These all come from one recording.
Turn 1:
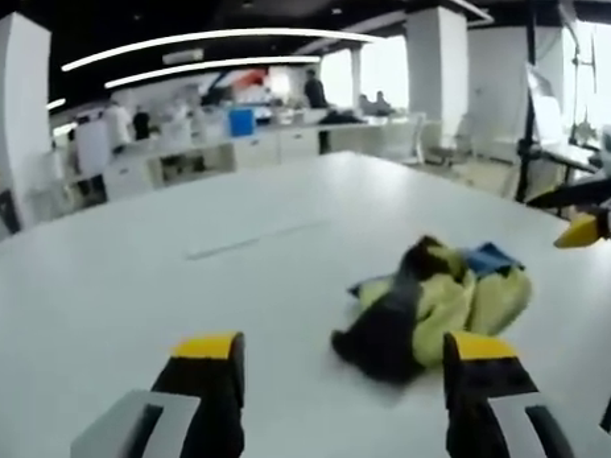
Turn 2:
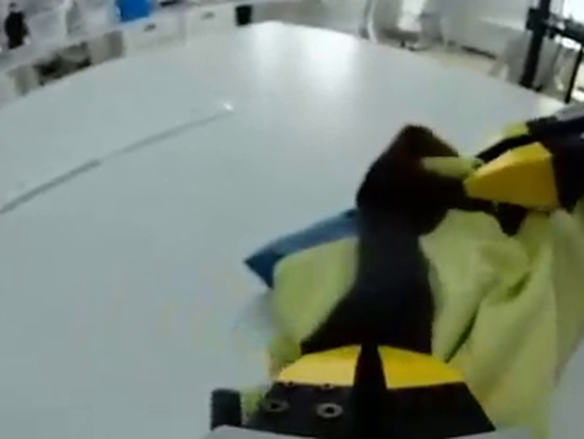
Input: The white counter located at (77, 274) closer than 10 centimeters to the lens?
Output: no
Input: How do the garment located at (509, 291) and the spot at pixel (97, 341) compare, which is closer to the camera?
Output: garment located at (509, 291)
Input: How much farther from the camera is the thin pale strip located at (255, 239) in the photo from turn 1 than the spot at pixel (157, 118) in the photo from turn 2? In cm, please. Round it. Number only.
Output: 14
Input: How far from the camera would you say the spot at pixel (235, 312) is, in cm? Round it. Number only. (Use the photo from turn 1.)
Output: 34
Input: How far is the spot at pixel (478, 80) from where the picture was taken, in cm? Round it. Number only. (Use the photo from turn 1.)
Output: 369
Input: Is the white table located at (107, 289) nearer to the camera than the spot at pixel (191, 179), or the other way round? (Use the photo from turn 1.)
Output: white table located at (107, 289)
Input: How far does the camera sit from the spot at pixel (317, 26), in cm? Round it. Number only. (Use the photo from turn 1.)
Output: 457
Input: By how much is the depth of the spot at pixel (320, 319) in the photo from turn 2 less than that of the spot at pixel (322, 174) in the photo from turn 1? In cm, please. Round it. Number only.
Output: 79
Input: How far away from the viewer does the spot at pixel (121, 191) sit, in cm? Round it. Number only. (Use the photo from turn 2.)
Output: 27
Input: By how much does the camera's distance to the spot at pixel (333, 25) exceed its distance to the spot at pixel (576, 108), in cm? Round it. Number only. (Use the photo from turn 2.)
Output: 211
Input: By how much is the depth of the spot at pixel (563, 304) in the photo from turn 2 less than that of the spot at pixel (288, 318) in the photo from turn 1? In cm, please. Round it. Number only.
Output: 19
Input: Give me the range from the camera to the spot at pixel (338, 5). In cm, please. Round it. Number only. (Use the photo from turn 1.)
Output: 357
